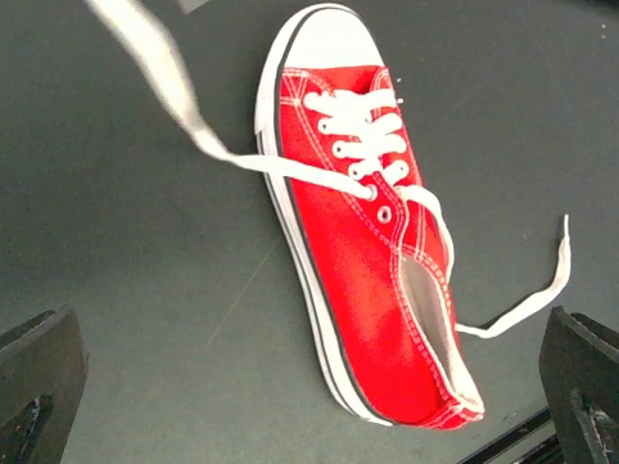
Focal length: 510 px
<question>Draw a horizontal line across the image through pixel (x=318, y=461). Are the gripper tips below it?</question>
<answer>No</answer>
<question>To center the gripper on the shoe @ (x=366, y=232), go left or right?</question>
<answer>Right</answer>
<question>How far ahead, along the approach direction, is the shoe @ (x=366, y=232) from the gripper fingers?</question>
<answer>16.4 centimetres</answer>
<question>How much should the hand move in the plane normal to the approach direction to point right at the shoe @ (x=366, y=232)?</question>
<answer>Right: 2.9 centimetres; down: 8.3 centimetres</answer>
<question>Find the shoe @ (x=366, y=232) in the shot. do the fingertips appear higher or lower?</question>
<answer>Lower</answer>
